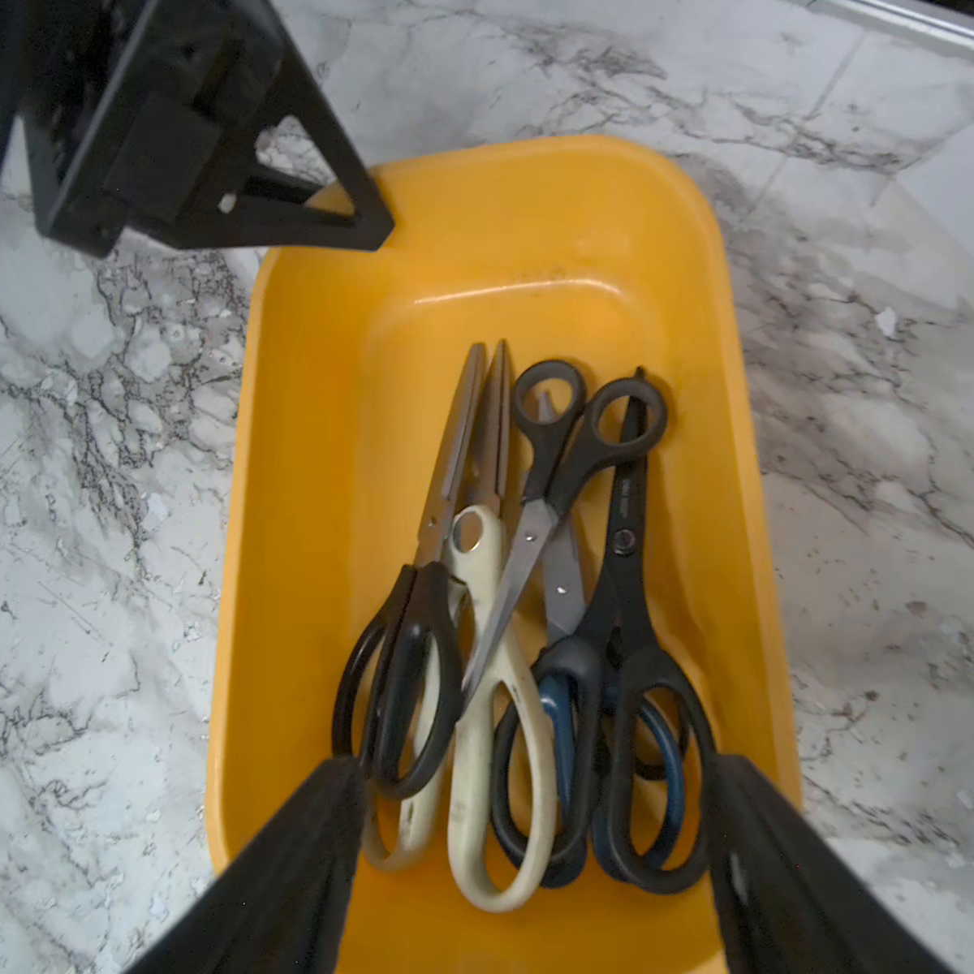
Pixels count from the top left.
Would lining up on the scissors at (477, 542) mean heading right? nope
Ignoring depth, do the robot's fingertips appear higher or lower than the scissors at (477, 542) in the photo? lower
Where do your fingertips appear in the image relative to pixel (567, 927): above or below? above
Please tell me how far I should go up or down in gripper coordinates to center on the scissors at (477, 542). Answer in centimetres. 2.2 down
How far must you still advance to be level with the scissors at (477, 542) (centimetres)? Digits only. 11.1
